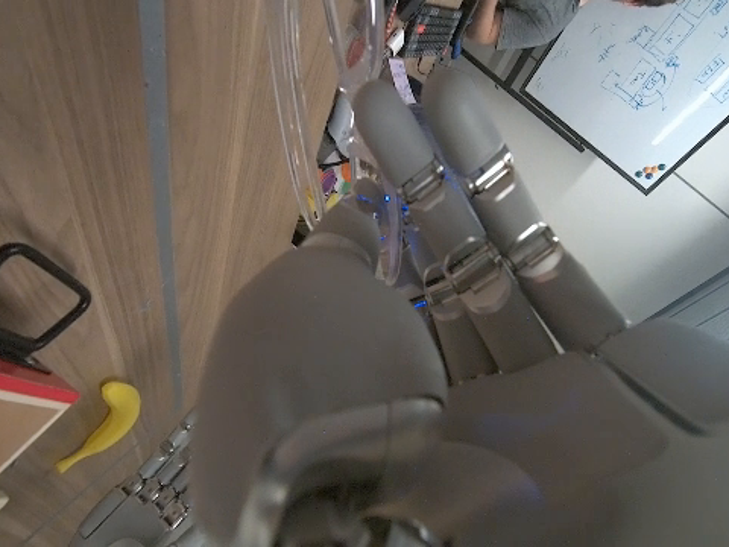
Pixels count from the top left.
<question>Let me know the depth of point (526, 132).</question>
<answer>76.0 inches.</answer>
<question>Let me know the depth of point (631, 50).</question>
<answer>54.1 inches.</answer>
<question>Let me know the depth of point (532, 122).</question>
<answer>74.3 inches.</answer>
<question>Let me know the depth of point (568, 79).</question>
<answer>60.7 inches.</answer>
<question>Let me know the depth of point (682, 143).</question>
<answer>55.2 inches.</answer>
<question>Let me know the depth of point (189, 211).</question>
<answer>16.9 inches.</answer>
